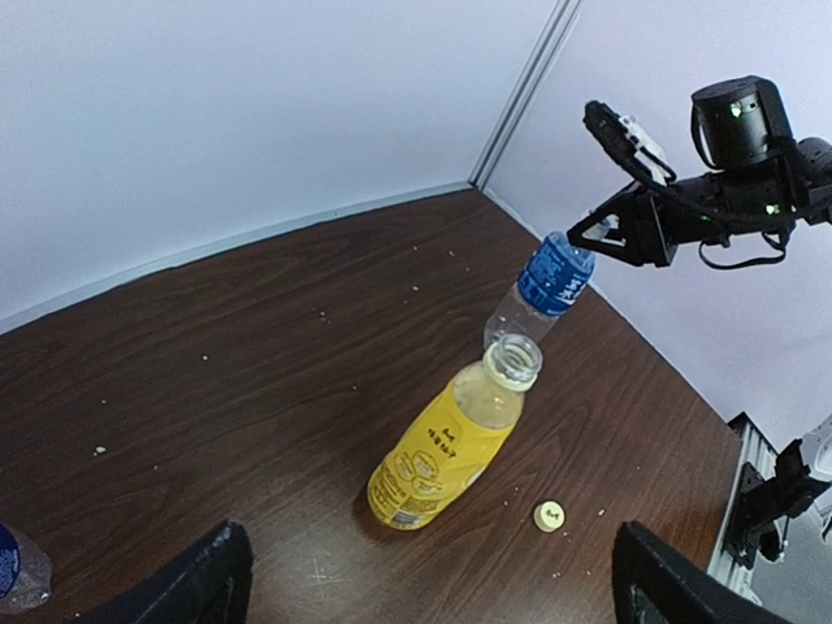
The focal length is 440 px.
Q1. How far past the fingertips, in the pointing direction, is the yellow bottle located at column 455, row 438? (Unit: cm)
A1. That'd be 14.0 cm.

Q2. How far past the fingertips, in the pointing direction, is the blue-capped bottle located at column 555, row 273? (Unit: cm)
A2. That'd be 34.8 cm.

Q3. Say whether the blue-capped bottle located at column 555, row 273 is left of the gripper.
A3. No

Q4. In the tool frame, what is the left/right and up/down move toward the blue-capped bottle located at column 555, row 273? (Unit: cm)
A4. You'd move 12.4 cm to the right and 4.1 cm down.

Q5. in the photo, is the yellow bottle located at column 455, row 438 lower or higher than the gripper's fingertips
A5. The yellow bottle located at column 455, row 438 is higher in the photo.

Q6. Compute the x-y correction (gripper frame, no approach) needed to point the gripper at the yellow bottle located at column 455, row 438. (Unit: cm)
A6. To center the yellow bottle located at column 455, row 438 on the tool axis, the gripper moves 1.4 cm to the right and 7.9 cm down.

